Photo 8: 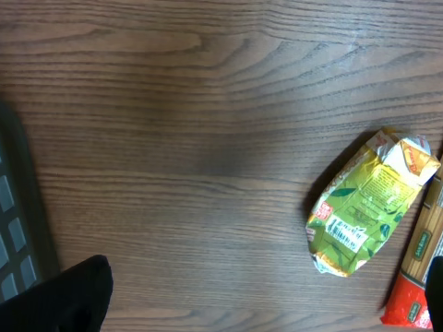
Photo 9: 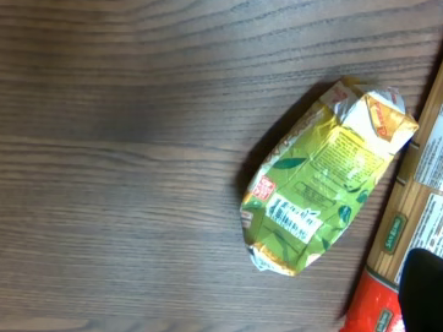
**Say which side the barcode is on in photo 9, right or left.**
right

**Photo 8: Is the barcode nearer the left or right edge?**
right

